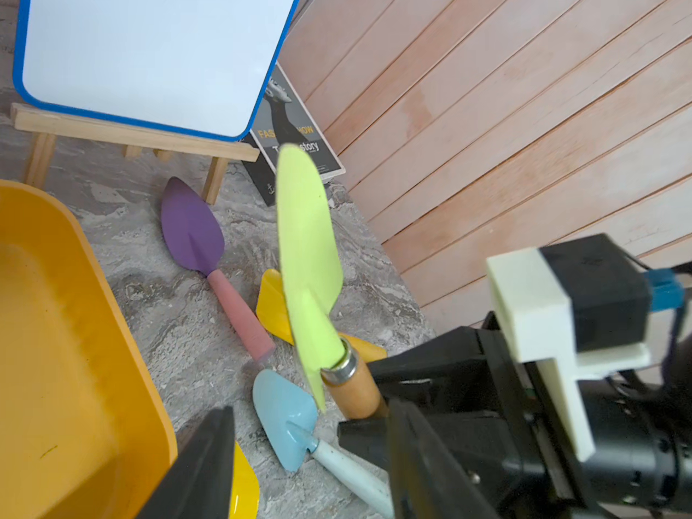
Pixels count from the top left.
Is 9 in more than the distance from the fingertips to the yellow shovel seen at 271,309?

No.

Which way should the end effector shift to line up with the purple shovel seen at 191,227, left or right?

Left.

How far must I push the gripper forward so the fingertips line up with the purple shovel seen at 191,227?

~29.5 cm.

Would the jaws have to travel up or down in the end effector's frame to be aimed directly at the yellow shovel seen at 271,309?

Down.

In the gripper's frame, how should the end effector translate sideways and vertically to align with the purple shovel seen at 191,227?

Left 13.3 cm, then down 11.2 cm.

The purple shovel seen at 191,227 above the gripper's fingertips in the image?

Yes.

